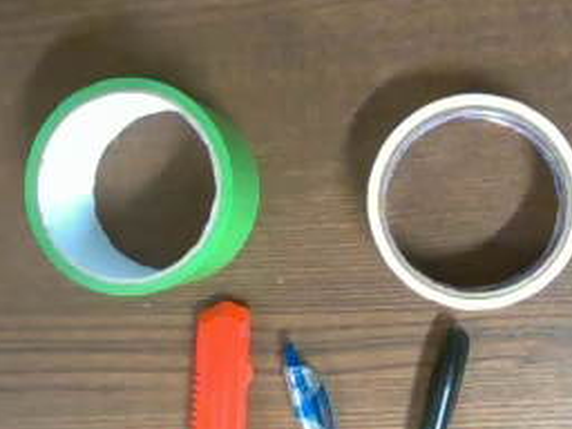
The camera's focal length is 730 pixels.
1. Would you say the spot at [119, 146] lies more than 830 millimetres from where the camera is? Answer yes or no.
No
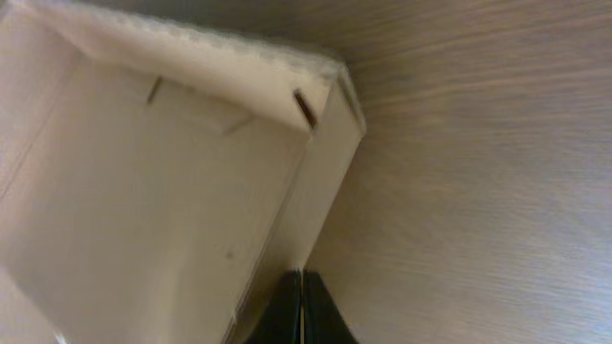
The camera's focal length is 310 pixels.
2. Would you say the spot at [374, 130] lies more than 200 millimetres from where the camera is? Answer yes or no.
No
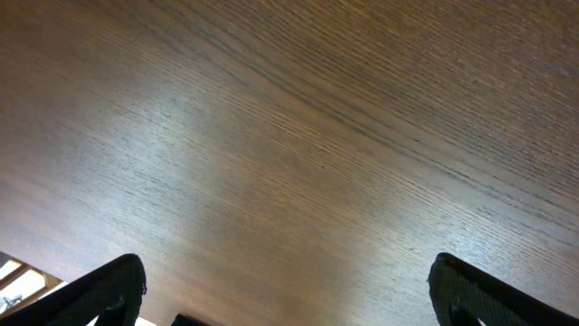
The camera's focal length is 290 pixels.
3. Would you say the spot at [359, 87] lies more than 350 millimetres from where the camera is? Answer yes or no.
No
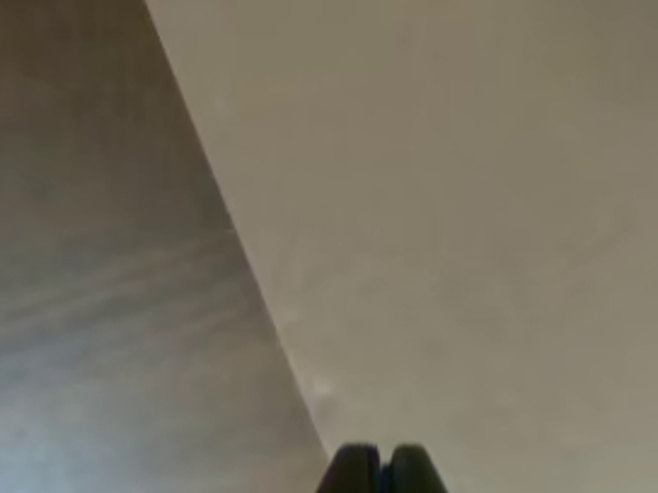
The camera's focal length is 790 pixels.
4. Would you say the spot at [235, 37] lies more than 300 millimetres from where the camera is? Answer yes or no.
No
